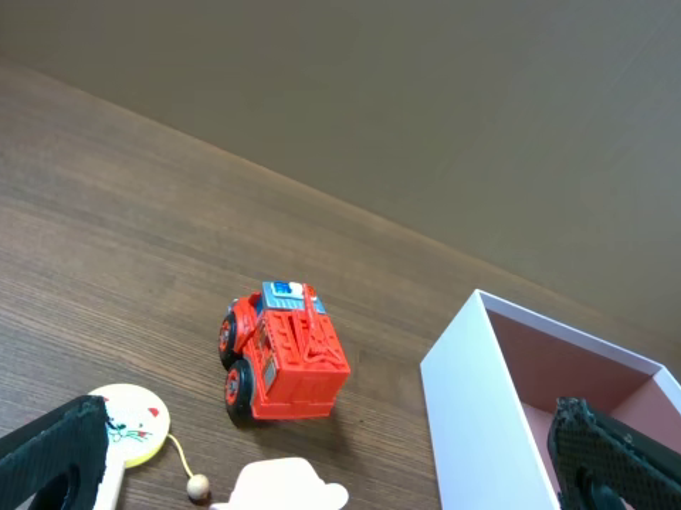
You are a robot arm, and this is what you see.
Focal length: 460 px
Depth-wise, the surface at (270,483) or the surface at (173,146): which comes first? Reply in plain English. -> The surface at (270,483) sits closer.
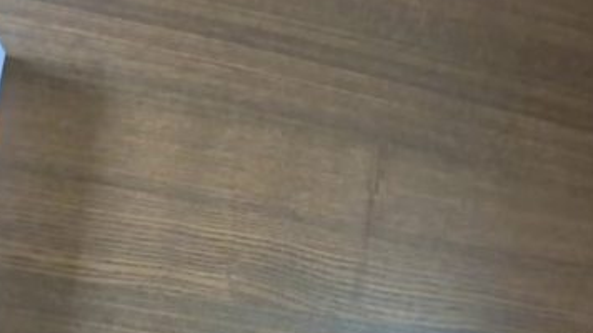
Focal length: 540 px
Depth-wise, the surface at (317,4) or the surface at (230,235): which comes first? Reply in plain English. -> The surface at (230,235) sits closer.
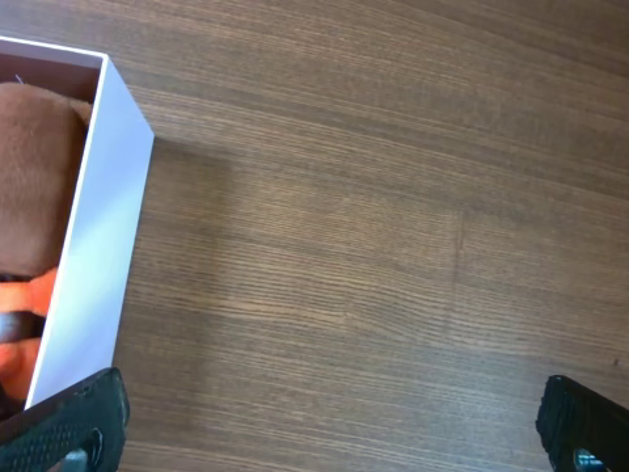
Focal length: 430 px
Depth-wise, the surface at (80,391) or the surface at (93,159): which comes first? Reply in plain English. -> The surface at (80,391) sits closer.
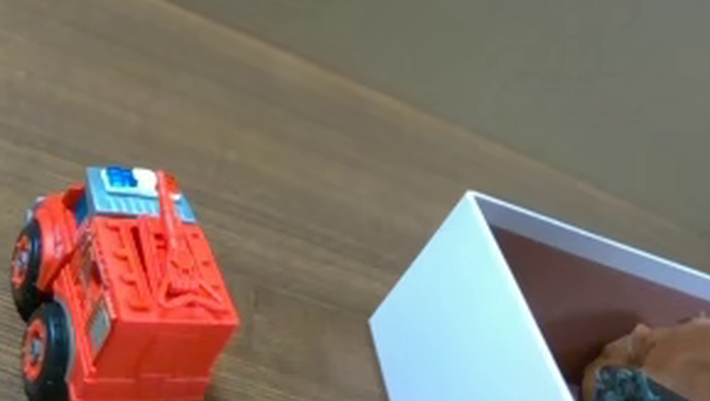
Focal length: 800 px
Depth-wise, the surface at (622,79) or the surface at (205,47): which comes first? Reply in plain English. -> The surface at (205,47) sits closer.
